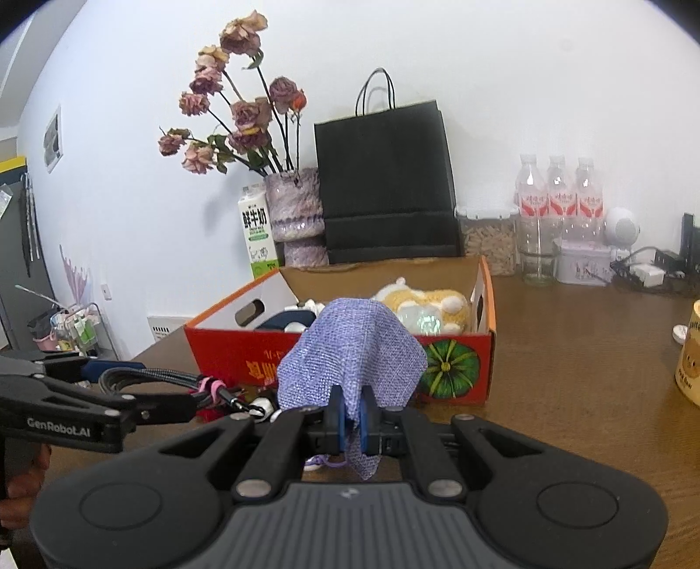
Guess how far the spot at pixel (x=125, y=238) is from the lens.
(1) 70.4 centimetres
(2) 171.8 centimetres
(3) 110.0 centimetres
(3)

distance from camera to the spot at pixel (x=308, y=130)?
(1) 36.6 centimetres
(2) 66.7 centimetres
(2)

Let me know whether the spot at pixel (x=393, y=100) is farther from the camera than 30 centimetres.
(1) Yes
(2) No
(1)

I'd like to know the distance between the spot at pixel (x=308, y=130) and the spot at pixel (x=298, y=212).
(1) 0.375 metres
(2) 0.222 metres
(2)

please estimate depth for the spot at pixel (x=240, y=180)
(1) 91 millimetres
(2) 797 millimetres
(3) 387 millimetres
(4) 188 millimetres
(2)

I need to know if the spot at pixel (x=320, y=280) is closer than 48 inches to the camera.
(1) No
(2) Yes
(2)

